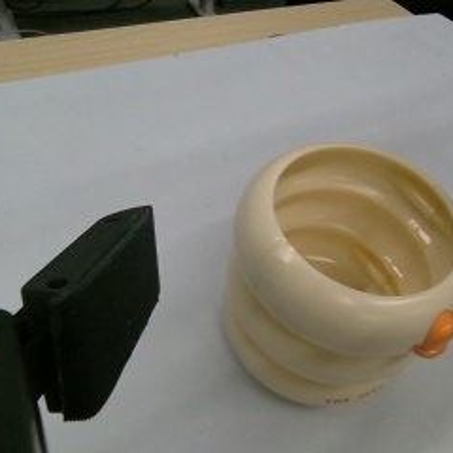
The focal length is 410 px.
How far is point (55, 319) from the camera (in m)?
0.06
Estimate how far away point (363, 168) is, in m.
0.20
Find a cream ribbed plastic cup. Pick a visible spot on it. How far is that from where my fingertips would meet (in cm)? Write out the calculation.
Where the fingertips would meet: at (319, 234), depth ≈ 11.2 cm
Cream ribbed plastic cup: at (352, 231), depth ≈ 23.4 cm
Forward = object depth − fingertip depth = 23.4 − 11.2 = 12.2 cm
Right of the fingertips ≈ 2.9 cm
Down from the fingertips ≈ 0.0 cm
Straight-line distance = √(forward² + right² + down²) = √(12.2² + 2.9² + 0.0²) = 12.5 cm
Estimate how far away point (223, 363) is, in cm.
21.5
